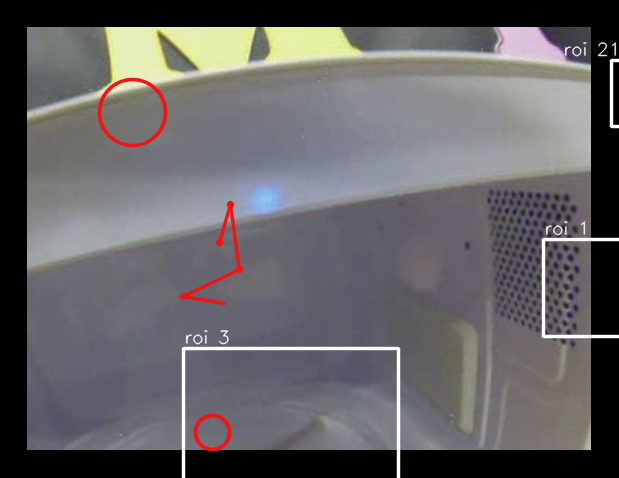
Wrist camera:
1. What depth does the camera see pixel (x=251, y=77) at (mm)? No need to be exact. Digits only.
77
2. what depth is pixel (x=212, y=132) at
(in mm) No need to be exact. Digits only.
77
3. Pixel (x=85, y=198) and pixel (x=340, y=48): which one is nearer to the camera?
pixel (x=85, y=198)
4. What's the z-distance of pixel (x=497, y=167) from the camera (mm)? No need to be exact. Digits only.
93
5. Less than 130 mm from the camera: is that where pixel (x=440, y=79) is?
yep
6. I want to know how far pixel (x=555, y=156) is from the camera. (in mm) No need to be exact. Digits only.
98
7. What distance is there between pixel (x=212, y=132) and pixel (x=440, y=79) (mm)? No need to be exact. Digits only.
49
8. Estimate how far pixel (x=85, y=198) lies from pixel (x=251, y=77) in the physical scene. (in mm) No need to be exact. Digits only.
39
